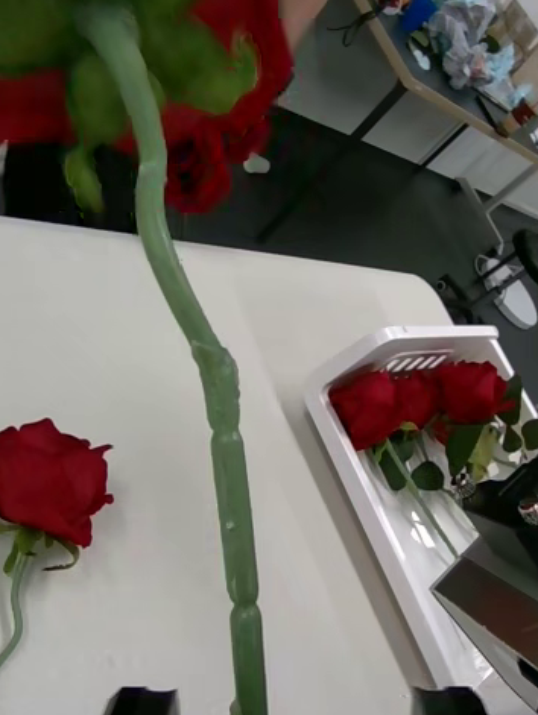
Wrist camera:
camera to the spot at pixel (535, 472) distance pls
No need to be exact. Spell it out.
Answer:
Ten centimetres
For the spot at pixel (243, 246) and the spot at pixel (363, 222), which is farther from the camera?
Answer:
The spot at pixel (363, 222)
I want the one farther from the camera, the spot at pixel (69, 313) or the spot at pixel (523, 437).
Answer:
The spot at pixel (523, 437)
What's the length of the vector from the spot at pixel (70, 585) to the spot at pixel (243, 246)? No need to be exact. Spell it out.
Answer:
One hundred seventy-four centimetres
